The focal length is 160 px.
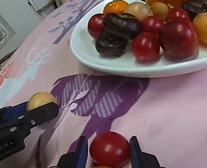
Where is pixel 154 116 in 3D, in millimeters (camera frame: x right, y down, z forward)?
(44, 27, 133)

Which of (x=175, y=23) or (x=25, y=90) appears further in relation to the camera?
(x=25, y=90)

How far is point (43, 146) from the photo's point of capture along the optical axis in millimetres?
168

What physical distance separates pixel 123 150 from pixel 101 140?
0.059ft

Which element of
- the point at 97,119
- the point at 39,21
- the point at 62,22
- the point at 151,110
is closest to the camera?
the point at 151,110

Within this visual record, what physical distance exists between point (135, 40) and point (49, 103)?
0.374ft

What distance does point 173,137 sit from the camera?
0.371 feet

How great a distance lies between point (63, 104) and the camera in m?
0.199

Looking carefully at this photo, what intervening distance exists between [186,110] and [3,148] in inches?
6.02

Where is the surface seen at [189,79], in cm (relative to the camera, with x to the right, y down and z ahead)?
(8.2, -0.6, 13.8)

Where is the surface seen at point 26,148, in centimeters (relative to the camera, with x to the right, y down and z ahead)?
(-10.1, 8.0, 17.9)

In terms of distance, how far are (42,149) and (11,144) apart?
64mm

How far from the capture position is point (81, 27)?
247mm

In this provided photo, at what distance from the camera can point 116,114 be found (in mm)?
153

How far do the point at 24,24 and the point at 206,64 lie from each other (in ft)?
4.793

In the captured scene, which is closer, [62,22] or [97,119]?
[97,119]

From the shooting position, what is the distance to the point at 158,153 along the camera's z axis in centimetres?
11.1

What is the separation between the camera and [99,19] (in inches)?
8.14

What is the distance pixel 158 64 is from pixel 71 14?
378 millimetres

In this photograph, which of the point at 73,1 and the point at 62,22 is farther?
the point at 73,1

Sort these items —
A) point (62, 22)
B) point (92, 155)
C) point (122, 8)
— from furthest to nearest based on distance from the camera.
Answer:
point (62, 22), point (122, 8), point (92, 155)

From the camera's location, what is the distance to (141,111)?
0.142 m

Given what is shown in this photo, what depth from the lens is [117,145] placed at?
10.9 cm
